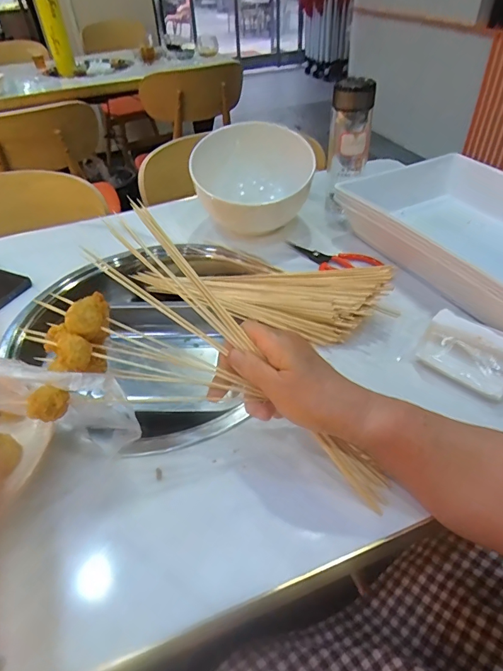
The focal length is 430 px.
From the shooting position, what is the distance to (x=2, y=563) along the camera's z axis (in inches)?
13.68

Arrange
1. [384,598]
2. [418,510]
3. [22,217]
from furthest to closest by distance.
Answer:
[22,217] > [384,598] > [418,510]

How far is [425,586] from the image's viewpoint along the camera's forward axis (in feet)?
1.813

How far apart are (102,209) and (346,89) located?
47.9 centimetres

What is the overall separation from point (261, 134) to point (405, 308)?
1.168 feet

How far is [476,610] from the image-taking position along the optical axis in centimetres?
48.9

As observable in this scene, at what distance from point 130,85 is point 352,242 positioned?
4.575 ft

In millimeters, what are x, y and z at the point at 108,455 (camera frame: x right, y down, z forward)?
(-140, 117, 416)

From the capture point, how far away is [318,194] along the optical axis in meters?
0.758

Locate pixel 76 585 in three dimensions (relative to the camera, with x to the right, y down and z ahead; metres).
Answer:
(-0.139, 0.199, 0.341)

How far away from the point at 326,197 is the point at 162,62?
1.587 metres

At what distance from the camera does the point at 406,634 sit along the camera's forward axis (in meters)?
0.528

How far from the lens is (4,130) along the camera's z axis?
1.152 meters

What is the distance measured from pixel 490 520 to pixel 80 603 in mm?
321

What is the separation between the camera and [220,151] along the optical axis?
2.239ft

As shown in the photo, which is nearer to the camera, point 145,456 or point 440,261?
point 145,456

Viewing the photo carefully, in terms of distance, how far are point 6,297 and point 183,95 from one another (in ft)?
3.720

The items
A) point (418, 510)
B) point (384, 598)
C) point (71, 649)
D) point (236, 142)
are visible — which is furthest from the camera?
point (236, 142)

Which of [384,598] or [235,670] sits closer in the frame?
[235,670]

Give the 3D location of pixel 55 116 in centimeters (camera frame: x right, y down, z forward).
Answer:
(-54.9, -61.2, 118.5)

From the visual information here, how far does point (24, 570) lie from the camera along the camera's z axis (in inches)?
13.65

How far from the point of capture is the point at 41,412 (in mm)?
335

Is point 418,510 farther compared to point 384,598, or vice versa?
point 384,598
